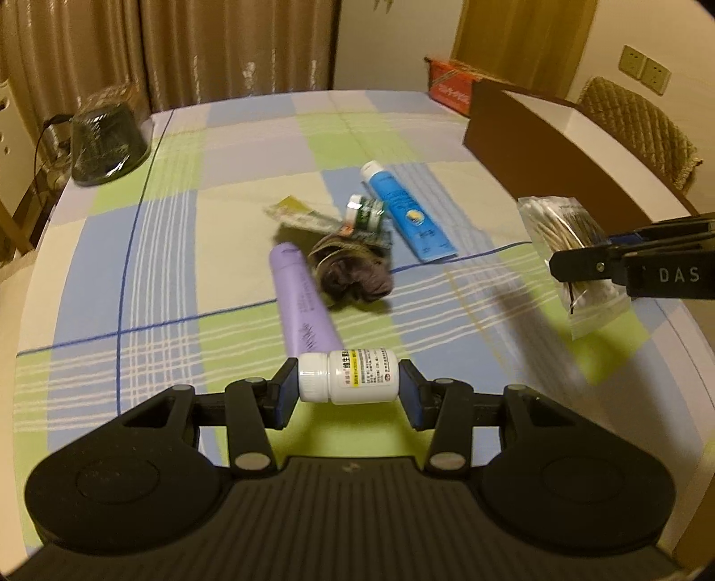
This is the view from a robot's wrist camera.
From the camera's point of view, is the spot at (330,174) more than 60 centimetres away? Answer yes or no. no
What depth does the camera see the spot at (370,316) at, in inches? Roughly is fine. roughly 10 inches
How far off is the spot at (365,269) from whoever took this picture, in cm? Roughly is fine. roughly 23 centimetres
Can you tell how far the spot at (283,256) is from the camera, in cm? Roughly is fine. roughly 25 centimetres
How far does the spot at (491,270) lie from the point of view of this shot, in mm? roughly 298 millimetres
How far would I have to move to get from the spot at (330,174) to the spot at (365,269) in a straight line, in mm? roughly 186 millimetres
